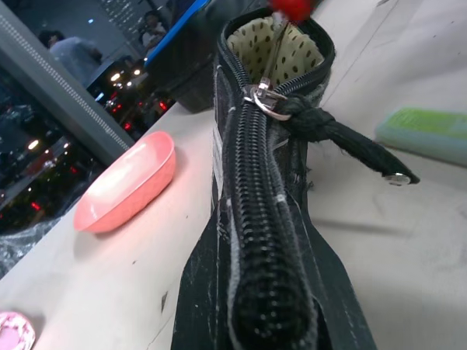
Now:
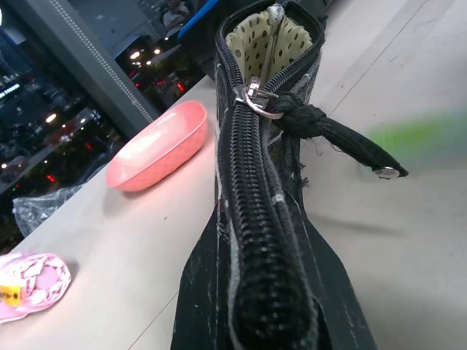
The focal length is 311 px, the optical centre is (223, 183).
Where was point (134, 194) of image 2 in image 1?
[104, 235]
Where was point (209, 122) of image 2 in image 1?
[179, 152]
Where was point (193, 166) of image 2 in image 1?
[162, 202]
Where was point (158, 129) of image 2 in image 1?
[128, 162]
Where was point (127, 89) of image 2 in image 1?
[99, 118]
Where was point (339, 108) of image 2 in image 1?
hidden
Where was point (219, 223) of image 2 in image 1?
on the gripper
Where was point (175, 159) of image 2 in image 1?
[144, 197]
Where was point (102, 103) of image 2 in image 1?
[75, 133]
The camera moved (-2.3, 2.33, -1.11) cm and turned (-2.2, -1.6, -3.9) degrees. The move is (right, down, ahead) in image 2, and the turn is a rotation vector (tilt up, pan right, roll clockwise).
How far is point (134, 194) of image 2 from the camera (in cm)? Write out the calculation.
Same point in image 1: (104, 235)
Lens distortion: small
Without the rotation = (104, 235) rotated by (2.2, 1.6, 3.9) degrees = (112, 215)
Parallax in x = 112 − 134 = -22 px
Pixels from centre = 112 − 223 = -111 px
Depth = (focal length × move right − pixels from centre × move ahead) ÷ parallax = (311 × (-2.3) − (-111) × (-1.11)) ÷ (-22) = (-715.3 − 123.21) ÷ (-22) = -838.51 ÷ (-22) = 38.1 cm
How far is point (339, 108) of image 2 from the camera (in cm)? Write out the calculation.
Same point in image 1: hidden, so can't triangulate
Depth ≈ 25.4 cm
